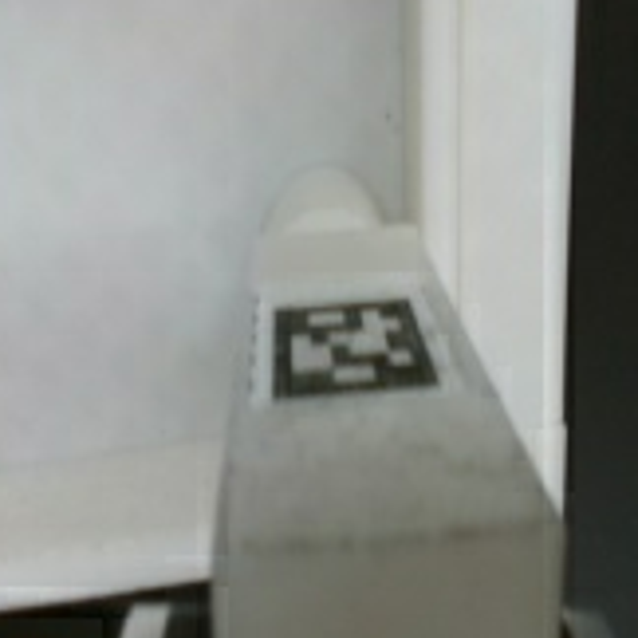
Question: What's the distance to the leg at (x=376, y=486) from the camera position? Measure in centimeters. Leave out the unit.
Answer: 6.6

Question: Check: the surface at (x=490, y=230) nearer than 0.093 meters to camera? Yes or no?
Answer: no

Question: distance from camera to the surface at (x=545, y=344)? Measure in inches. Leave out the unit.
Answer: 4.8

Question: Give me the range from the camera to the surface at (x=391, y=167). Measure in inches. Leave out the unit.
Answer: 5.5

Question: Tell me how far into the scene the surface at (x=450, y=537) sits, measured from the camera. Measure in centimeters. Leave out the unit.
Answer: 6.2

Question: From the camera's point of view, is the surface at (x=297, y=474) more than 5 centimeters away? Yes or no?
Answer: yes

